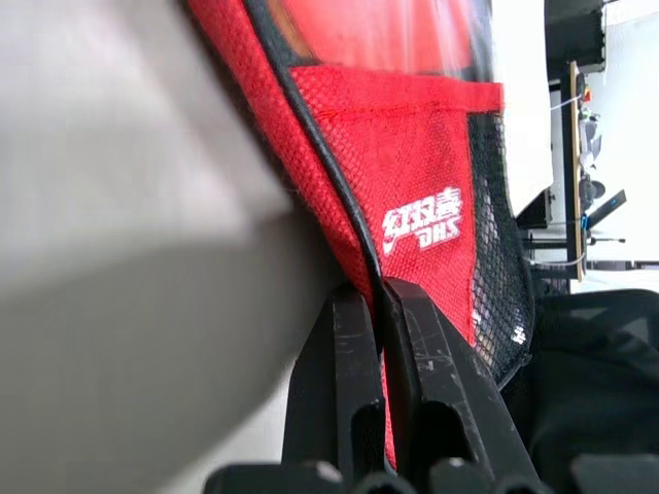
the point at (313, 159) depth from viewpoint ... 79 millimeters.
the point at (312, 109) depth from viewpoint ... 86 millimeters.
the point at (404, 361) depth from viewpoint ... 68 millimeters.
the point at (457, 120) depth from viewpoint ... 149 millimeters.
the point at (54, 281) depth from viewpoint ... 66 millimeters.
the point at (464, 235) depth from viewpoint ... 153 millimeters.
